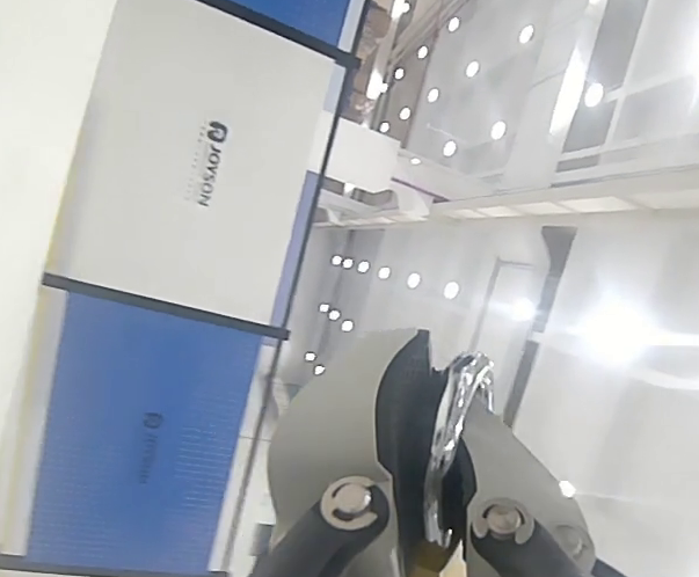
[request] Find the depth of the point at 161,15. [cm] Number only.
[reply] 288
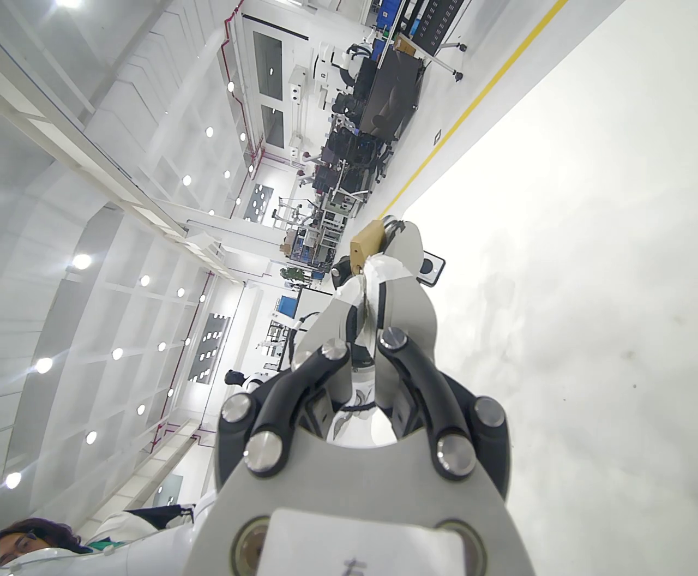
[request] Find the depth of the point at 221,369. [cm] Number only.
[reply] 584
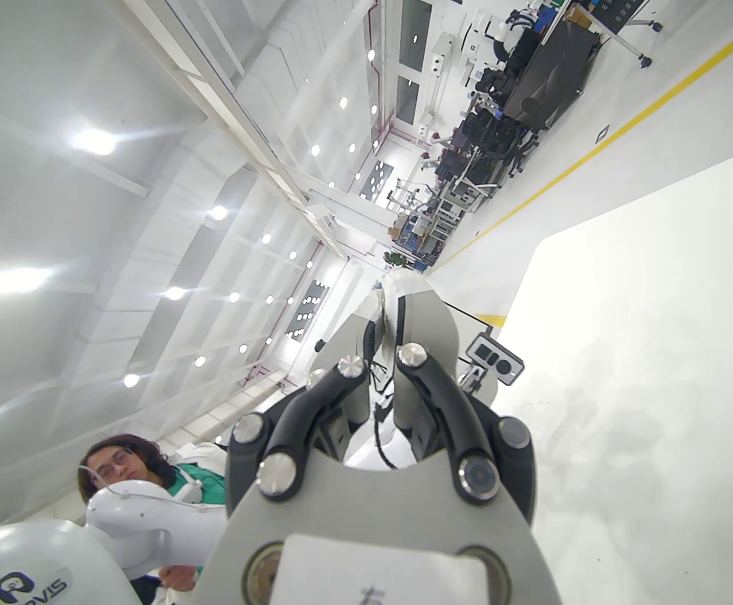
[request] Find the depth of the point at 552,115. [cm] Number only.
[reply] 356
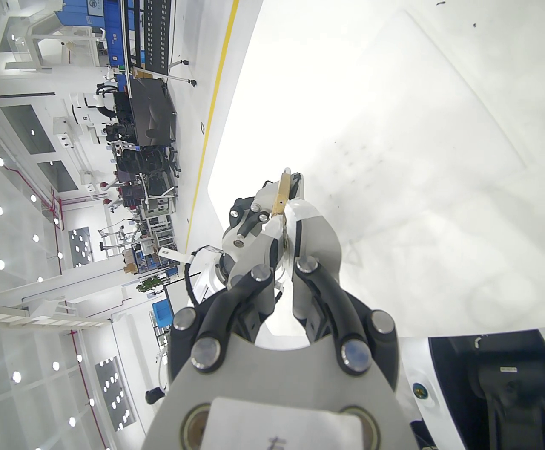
[request] Find the depth of the point at 288,63. [cm] Number only.
[reply] 33
